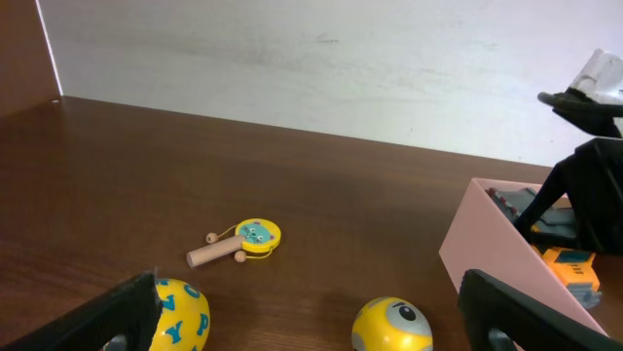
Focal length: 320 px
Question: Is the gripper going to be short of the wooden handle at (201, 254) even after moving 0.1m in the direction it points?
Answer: yep

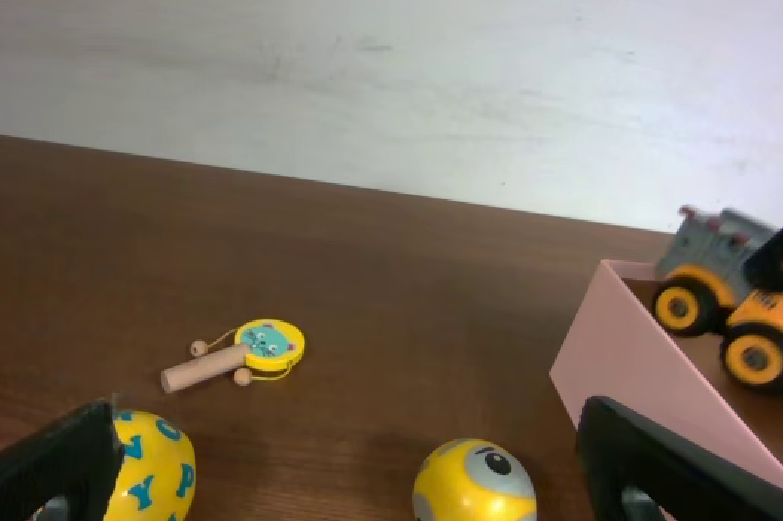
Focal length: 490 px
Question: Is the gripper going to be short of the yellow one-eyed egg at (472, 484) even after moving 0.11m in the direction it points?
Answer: nope

